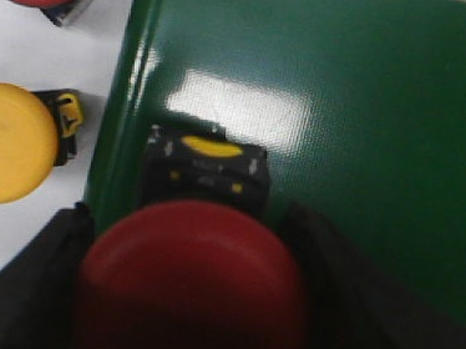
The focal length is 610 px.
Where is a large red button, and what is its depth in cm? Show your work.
Pixel: (192, 299)
Endpoints: (75, 317), (307, 317)
Span in the image = 307 − 75 = 232 px
True span ≈ 3.9 cm
Distance = focal length × true span / span in the image = 610 × 3.9 / 232 = 10.3 cm
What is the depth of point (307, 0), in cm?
19.7
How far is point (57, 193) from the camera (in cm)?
26.4
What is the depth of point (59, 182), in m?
0.263
